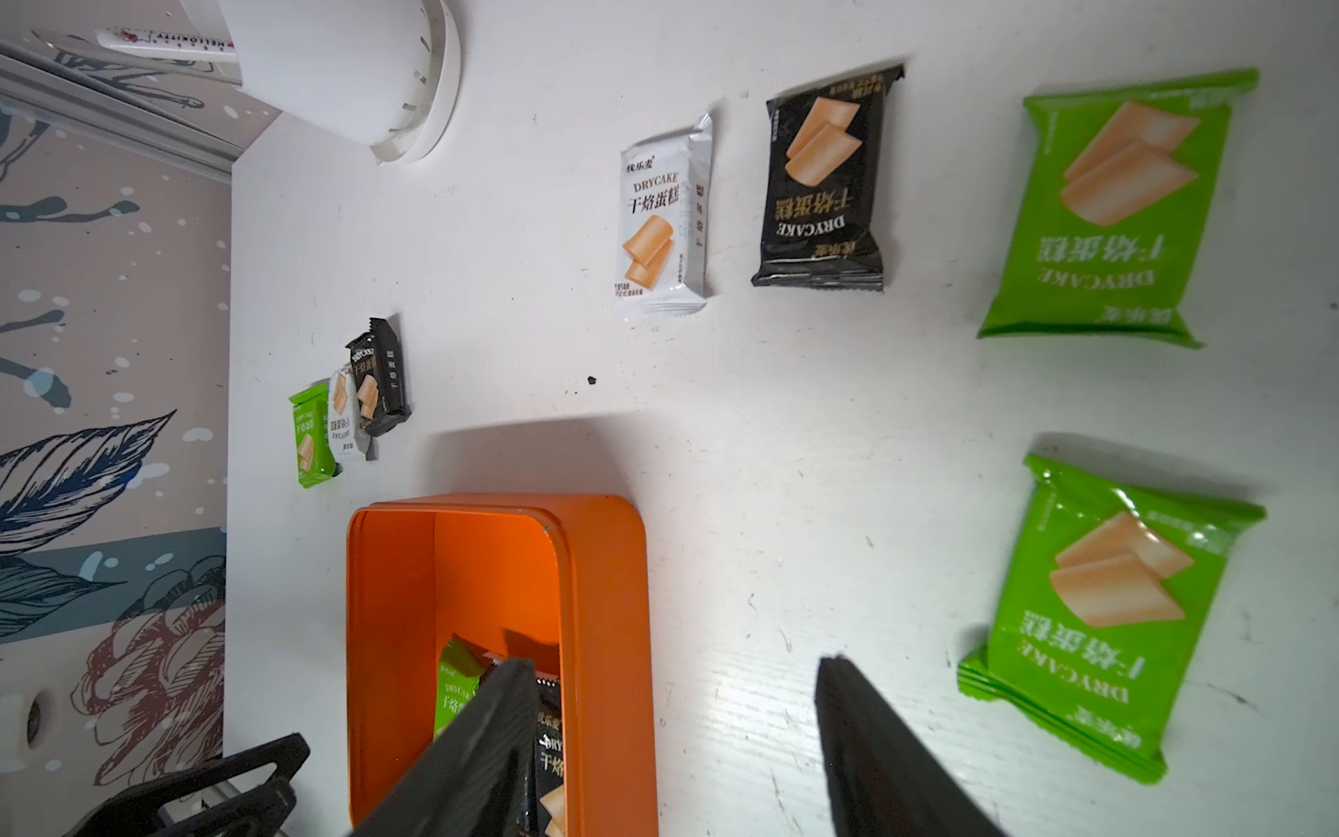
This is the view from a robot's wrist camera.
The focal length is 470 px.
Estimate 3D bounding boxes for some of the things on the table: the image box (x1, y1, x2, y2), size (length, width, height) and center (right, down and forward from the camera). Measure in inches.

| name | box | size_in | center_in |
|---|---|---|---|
| white snack packet | [615, 113, 713, 321] | [3.2, 1.8, 0.6] | [-0.1, -3.5, 9.1] |

